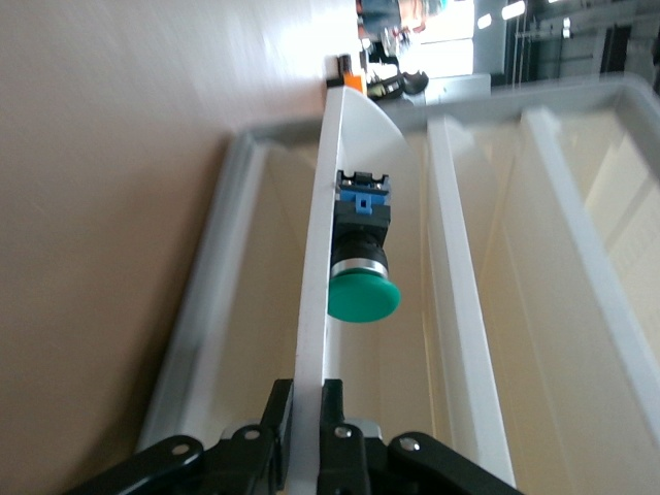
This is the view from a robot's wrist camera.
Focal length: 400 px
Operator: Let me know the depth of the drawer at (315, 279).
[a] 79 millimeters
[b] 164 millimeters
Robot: b
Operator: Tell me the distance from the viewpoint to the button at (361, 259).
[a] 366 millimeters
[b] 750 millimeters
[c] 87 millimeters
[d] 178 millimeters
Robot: d
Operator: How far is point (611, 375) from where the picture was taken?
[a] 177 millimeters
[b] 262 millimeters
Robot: a
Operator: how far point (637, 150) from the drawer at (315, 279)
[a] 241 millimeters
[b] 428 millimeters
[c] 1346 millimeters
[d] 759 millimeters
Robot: a
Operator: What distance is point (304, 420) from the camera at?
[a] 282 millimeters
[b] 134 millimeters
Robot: b
